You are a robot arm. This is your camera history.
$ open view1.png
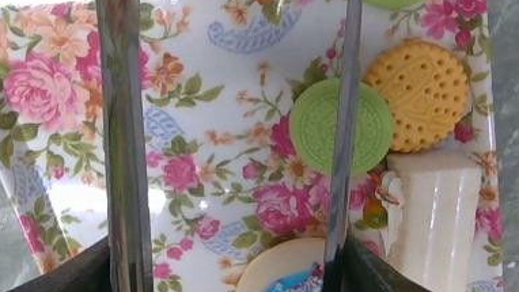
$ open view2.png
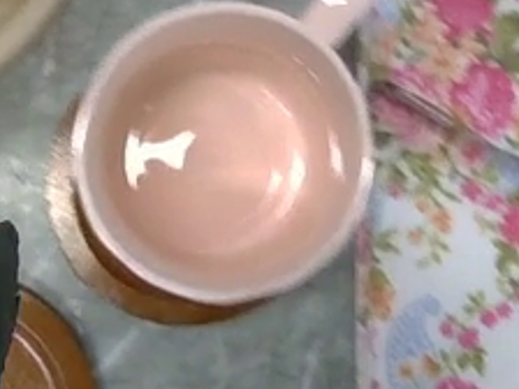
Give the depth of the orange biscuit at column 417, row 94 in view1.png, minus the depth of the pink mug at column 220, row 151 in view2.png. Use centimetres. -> -13.0 cm.
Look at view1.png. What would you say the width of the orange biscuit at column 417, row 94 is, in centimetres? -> 3.7 cm.
